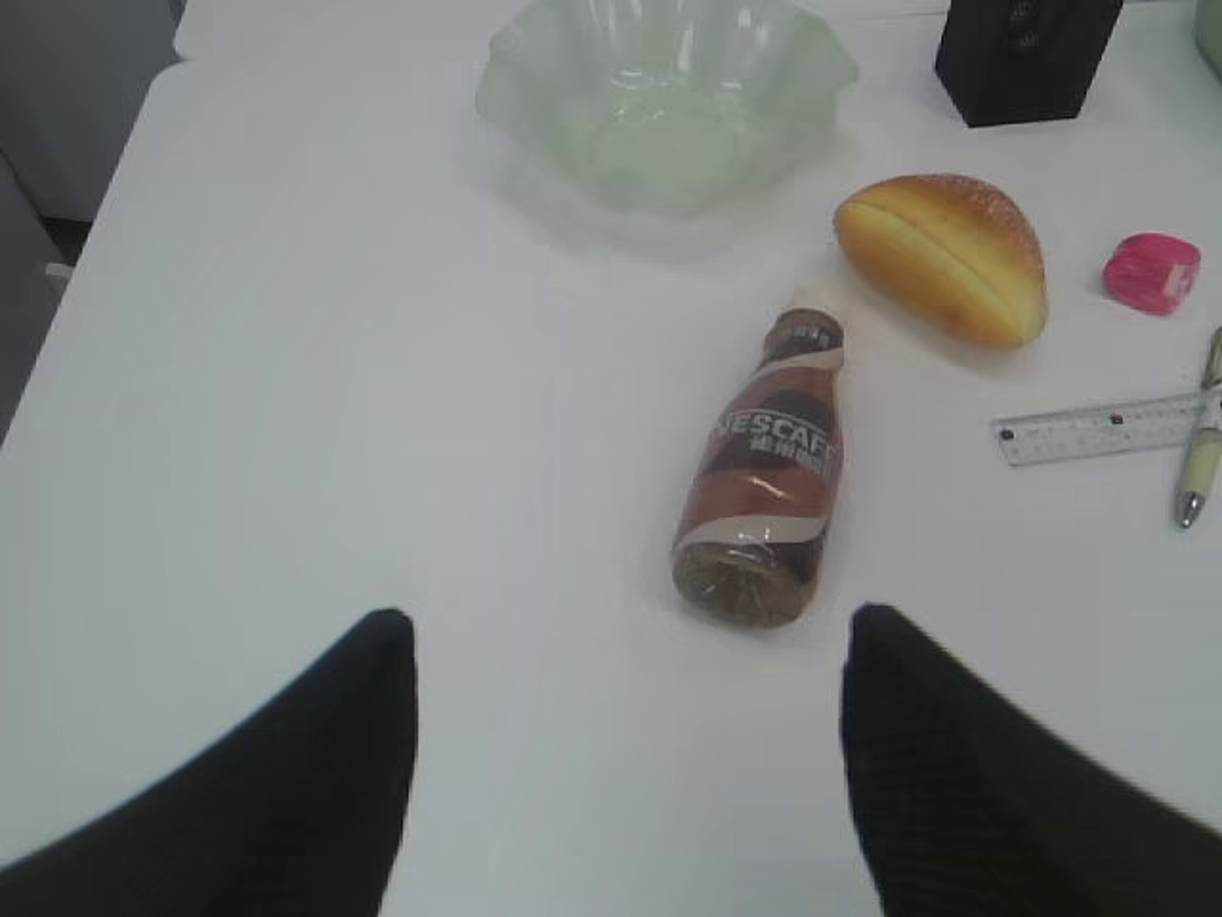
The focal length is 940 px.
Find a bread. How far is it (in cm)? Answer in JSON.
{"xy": [944, 243], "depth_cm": 44.9}
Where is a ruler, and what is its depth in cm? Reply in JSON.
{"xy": [1138, 425], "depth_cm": 44.3}
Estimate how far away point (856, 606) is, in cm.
39.2
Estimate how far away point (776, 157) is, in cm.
55.6
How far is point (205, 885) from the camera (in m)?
0.064
